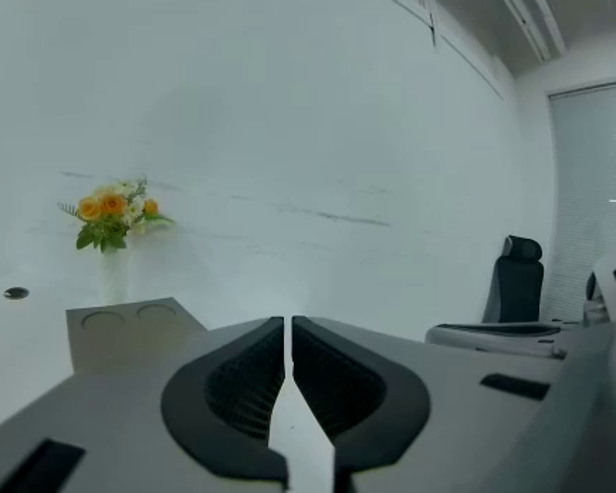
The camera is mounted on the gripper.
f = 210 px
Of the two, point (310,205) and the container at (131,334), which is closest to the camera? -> The container at (131,334)
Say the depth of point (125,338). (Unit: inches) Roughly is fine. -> About 11 in
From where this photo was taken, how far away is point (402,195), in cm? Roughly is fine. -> About 74 cm
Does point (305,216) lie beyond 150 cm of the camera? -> No
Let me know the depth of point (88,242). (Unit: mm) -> About 285 mm
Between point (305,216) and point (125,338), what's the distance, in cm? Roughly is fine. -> About 50 cm
